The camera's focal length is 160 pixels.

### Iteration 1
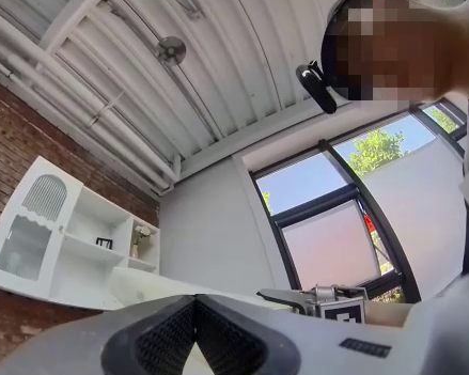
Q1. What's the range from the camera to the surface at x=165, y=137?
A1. About 5.9 feet from the camera.

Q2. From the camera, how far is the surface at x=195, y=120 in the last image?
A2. Somewhere near 5.8 feet.


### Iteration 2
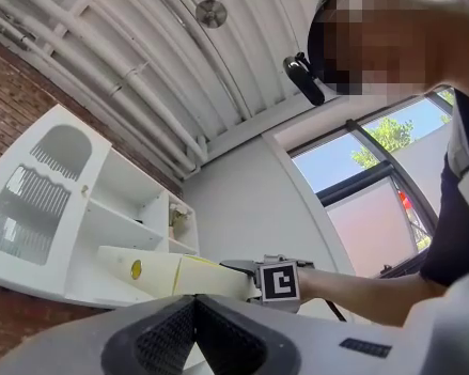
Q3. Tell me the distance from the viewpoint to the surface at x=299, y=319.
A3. It's 0.2 feet away.

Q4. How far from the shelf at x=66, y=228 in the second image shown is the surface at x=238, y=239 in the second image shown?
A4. Close to 3.8 feet.

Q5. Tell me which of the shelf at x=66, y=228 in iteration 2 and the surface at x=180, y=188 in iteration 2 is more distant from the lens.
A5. The surface at x=180, y=188 in iteration 2.

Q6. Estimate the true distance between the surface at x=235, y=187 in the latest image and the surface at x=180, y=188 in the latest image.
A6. roughly 2.3 feet

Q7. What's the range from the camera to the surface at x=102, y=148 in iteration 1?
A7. Roughly 4.0 feet.

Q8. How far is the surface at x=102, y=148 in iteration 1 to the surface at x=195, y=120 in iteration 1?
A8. The distance is about 3.5 feet.

